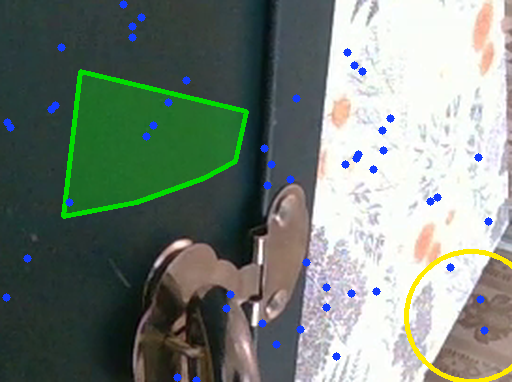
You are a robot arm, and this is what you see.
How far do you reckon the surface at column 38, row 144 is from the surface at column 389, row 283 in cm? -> 55.8
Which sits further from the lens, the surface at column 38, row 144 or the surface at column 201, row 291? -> surface at column 201, row 291
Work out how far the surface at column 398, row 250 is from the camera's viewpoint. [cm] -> 59.8
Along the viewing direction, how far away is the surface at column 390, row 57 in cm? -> 48.1
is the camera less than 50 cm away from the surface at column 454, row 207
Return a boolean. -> False
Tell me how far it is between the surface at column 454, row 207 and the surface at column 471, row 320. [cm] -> 24.6
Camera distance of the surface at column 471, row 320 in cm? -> 87.2
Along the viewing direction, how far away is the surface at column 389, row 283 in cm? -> 60.7
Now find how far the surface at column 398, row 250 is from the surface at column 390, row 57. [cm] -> 17.9
